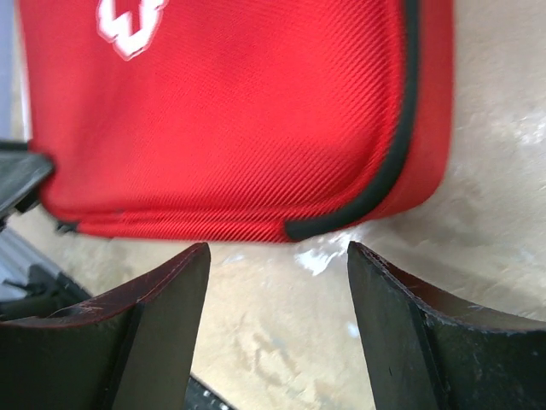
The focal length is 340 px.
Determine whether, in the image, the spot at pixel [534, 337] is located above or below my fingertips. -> The spot at pixel [534, 337] appears below the fingertips in the image.
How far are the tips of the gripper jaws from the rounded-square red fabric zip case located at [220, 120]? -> 2.4 inches away.
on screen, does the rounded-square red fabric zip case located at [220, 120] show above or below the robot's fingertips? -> The rounded-square red fabric zip case located at [220, 120] appears above the robot's fingertips in the 2D image.
